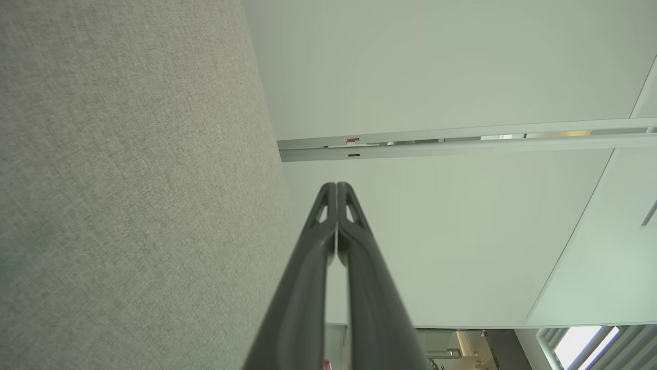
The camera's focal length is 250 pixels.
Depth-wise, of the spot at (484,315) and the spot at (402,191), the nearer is the spot at (402,191).
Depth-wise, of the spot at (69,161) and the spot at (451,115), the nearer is the spot at (69,161).
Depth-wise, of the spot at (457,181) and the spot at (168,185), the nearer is the spot at (168,185).
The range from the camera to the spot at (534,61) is 23.2 in.
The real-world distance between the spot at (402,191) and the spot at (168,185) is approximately 27.0 in.
